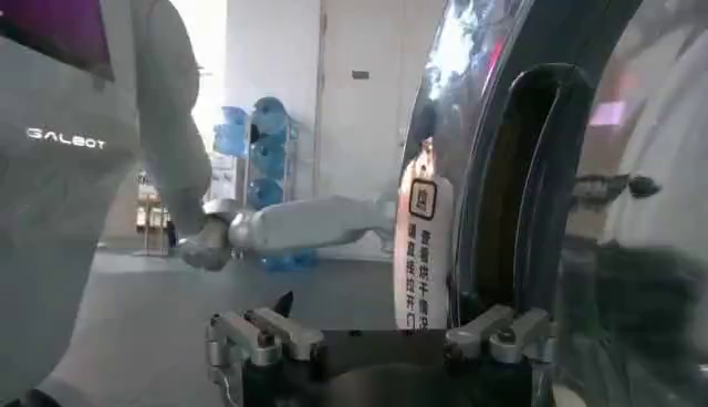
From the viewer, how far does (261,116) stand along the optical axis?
2.61 metres

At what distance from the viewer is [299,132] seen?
9.801 feet

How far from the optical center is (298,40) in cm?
293.3

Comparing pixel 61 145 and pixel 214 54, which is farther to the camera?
pixel 214 54

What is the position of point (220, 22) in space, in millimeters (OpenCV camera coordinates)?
(-1103, -1504, 2911)

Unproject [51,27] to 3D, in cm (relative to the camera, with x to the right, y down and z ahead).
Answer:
(-15.8, -9.4, 18.7)

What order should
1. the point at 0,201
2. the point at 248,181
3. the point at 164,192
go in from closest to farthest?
1. the point at 0,201
2. the point at 164,192
3. the point at 248,181

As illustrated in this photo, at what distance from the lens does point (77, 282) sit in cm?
25.7

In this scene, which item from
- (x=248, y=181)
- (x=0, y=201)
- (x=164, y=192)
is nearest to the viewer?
(x=0, y=201)

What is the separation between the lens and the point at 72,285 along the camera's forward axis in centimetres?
25.1

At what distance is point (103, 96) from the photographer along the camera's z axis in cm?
21.9

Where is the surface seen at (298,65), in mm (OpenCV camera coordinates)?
(-487, -1168, 2951)

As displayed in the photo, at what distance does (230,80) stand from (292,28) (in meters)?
0.65

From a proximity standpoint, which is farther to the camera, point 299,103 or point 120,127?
point 299,103

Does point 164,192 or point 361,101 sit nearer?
point 164,192

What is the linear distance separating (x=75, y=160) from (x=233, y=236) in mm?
336

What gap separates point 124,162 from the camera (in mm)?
244

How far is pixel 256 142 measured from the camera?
263.5cm

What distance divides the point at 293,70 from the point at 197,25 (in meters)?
0.84

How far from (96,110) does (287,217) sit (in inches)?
12.33

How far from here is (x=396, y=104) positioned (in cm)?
297.9

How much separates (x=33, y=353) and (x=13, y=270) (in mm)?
79

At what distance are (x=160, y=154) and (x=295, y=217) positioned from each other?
18.4cm
